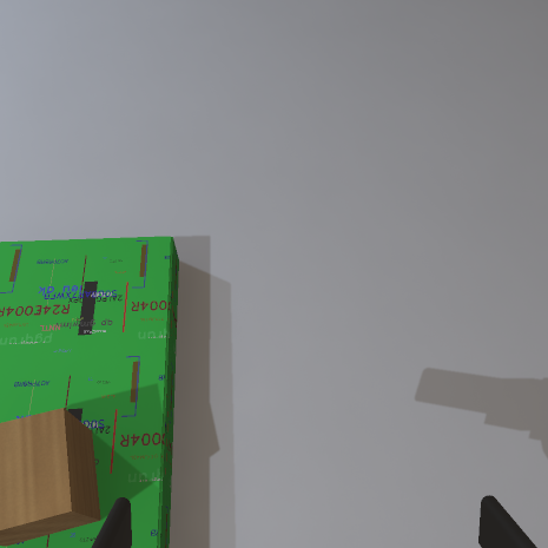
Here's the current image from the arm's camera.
**Question:** Work out how far the block at (26, 479) is from the camera's viewpoint. (Unit: millimetres) Format: JSON
**Answer:** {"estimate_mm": 177}

**Question:** What distance separates the book at (81, 361) from the block at (26, 479)? (Unit: millimetres) Format: JSON
**Answer:** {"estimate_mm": 67}

**Question:** How far back from the lens is the book at (81, 361)? (Unit: millimetres) Format: JSON
**Answer:** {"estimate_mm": 236}

**Question:** What's the depth of the surface at (470, 416) in this frame? (Unit: millimetres) Format: JSON
**Answer:** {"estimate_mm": 252}

**Question:** Find out if the surface at (332, 447) is farther than 500 millimeters from the camera
Format: JSON
**Answer:** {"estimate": false}

